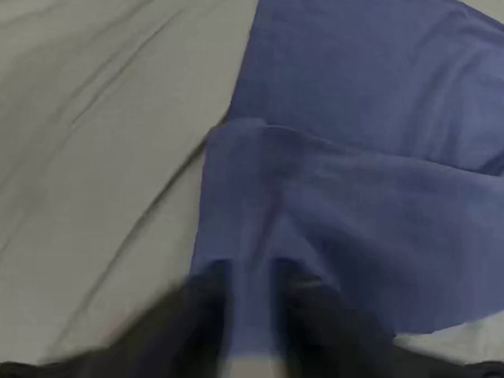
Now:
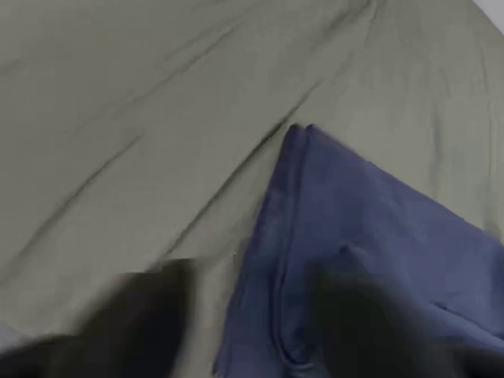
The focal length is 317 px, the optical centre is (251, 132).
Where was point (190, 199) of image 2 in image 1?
[95, 252]
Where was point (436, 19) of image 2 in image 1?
out of view
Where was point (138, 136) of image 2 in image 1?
[42, 194]
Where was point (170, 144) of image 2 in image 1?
[73, 195]
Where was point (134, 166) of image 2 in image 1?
[40, 226]
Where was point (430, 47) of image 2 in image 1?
out of view
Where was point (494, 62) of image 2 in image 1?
out of view
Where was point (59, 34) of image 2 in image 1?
out of view
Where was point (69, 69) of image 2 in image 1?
out of view
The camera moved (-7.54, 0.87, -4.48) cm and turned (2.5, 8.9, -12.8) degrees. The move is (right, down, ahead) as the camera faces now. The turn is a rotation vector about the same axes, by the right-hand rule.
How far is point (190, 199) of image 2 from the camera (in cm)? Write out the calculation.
Match in image 1: (95, 252)
Lens distortion: too large to triangulate
Estimated depth ~ 16.5 cm
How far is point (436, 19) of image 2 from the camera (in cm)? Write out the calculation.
Match in image 1: out of view, so can't triangulate
Estimated depth ~ 51.7 cm
